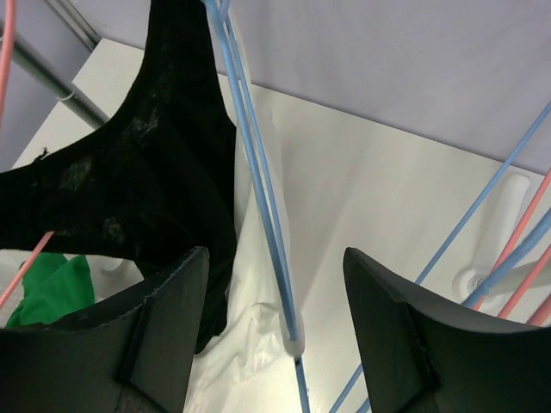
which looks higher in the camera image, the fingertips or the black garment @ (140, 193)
The black garment @ (140, 193) is higher in the camera image.

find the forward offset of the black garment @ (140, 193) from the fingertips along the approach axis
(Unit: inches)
It's 5.4 in.

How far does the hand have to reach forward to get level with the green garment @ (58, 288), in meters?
Approximately 0.117 m.

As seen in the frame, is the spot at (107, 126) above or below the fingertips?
In the frame, the spot at (107, 126) is above the fingertips.

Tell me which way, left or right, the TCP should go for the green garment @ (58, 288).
Left for the green garment @ (58, 288).

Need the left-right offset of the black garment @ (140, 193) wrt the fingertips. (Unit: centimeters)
Maybe 12.9 cm left.

